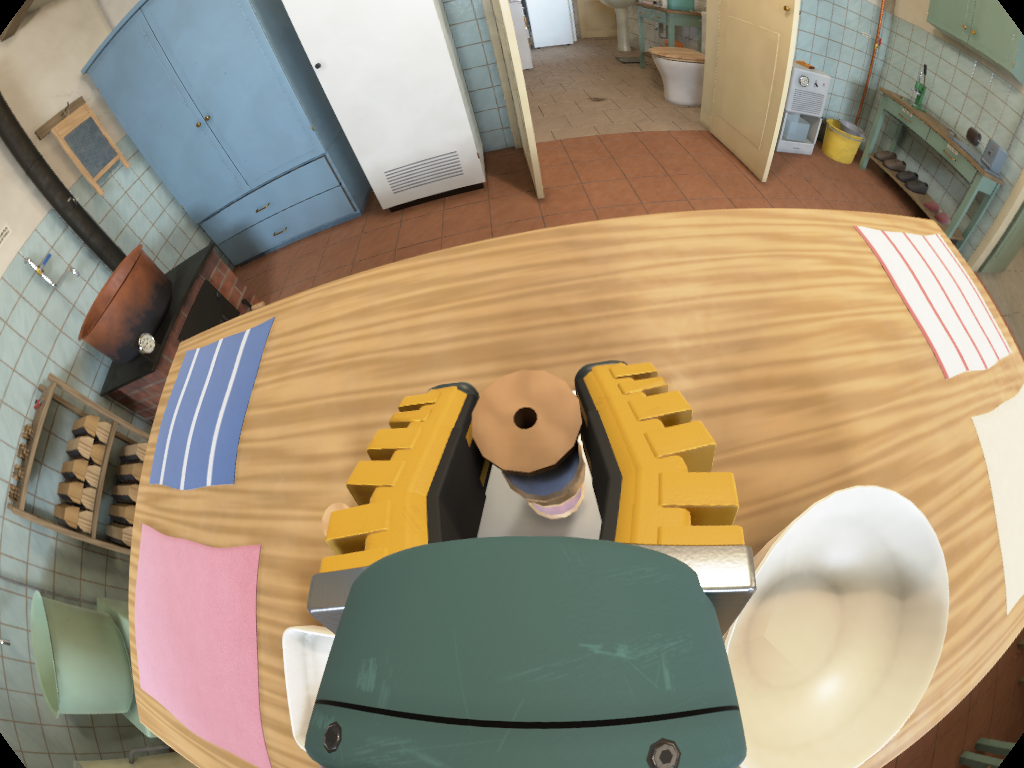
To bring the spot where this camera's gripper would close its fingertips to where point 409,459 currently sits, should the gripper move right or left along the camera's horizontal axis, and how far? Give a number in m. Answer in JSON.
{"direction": "left", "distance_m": 0.032}

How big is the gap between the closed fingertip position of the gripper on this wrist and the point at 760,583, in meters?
0.227

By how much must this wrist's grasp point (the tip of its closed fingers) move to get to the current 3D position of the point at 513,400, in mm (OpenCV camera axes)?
(-6, -11, -9)

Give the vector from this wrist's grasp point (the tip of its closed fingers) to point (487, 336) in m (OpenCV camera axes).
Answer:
(-0.030, -0.062, 0.246)

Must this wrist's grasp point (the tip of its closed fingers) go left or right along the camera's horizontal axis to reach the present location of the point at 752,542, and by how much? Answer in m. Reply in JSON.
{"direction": "right", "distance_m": 0.179}

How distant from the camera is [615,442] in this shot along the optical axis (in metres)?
0.083

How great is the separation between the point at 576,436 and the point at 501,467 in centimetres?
2.2

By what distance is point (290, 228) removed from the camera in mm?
1922

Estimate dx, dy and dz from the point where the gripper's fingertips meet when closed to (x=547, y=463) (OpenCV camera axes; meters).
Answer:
(0.003, 0.006, -0.020)

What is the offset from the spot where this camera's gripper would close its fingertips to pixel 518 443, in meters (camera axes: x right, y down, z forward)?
(-0.005, 0.001, -0.015)

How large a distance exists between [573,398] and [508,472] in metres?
0.028

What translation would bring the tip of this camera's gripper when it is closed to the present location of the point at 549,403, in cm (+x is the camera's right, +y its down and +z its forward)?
(0.4, -1.0, -1.1)

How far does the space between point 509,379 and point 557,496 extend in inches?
1.96

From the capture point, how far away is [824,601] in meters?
0.185

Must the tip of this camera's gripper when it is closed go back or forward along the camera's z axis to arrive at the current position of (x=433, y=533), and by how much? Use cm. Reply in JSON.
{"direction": "back", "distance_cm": 4.6}

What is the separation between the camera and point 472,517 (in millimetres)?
100

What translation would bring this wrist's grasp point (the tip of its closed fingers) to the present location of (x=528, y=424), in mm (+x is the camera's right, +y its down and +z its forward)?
(-1, -3, 0)

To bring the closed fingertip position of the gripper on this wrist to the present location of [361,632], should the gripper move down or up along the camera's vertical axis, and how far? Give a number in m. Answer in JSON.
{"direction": "down", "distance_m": 0.016}

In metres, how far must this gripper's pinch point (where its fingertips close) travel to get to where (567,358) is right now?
0.225

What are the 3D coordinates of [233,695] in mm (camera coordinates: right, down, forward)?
(-294, 329, 214)
